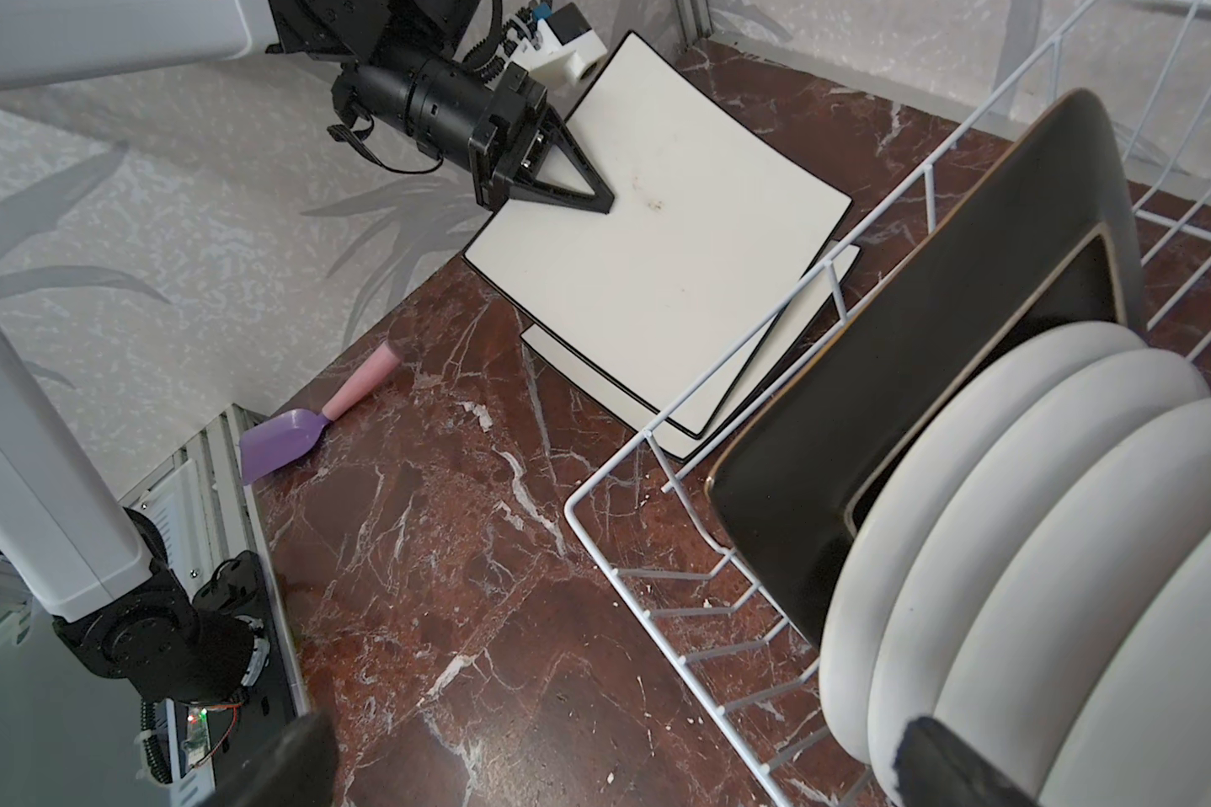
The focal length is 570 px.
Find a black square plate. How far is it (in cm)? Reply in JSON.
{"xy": [914, 396], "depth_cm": 19.1}
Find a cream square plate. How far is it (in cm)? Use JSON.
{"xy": [678, 257], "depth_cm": 43.6}
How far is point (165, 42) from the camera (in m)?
0.299
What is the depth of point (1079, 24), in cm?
41.5
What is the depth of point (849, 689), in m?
0.206
